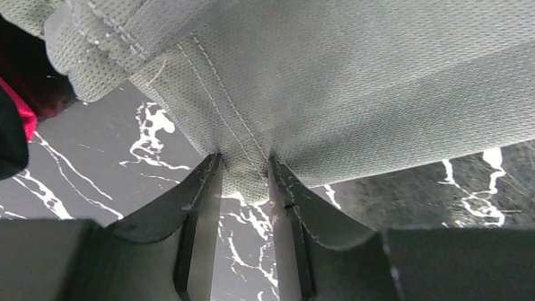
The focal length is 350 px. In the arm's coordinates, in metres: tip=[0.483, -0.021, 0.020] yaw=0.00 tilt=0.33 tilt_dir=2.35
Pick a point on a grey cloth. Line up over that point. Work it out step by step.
Grey cloth: pixel (362, 45)
Where the gripper would land: (244, 163)
Offset right in the image ≈ 0.038 m
Offset up in the image ≈ 0.056 m
Image right, in the arm's axes = (cos(yaw), sin(yaw)) = (cos(0.00), sin(0.00)) = (1.000, 0.000)
Image up, in the arm's axes = (-sin(yaw), cos(yaw)) = (0.000, 1.000)
Move = offset right × image right + offset up × image up = 0.038 × (1.000, 0.000) + 0.056 × (0.000, 1.000) = (0.038, 0.056) m
Goal = tip + move = (0.483, -0.021) + (0.038, 0.056) = (0.521, 0.035) m
Distance to move = √(0.038² + 0.056²) = 0.068 m
Lined up already (within 0.02 m)? 0.068 ≥ 0.02, so no
